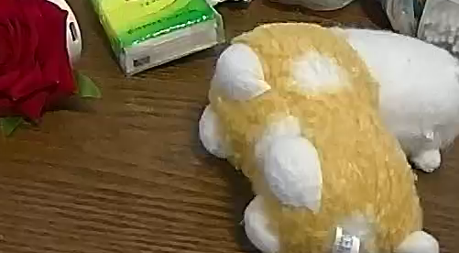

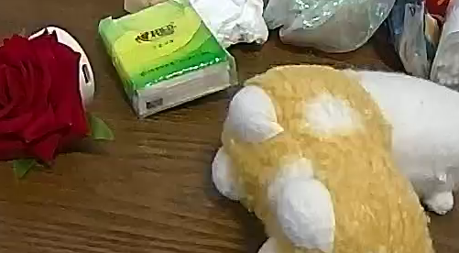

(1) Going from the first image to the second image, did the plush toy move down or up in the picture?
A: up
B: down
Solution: B
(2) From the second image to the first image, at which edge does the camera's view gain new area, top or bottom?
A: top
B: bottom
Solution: B
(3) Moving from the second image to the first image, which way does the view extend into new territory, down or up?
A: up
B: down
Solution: B
